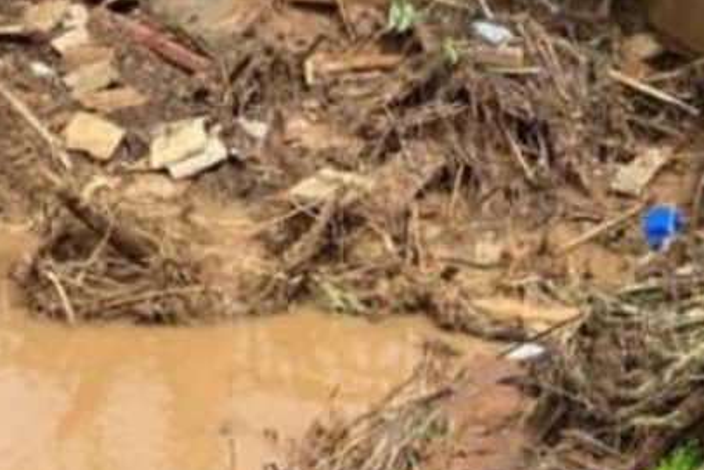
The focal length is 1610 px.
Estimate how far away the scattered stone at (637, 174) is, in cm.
861.7
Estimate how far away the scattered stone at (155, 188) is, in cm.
924.2
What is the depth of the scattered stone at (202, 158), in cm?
942.2
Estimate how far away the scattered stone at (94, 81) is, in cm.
1019.5
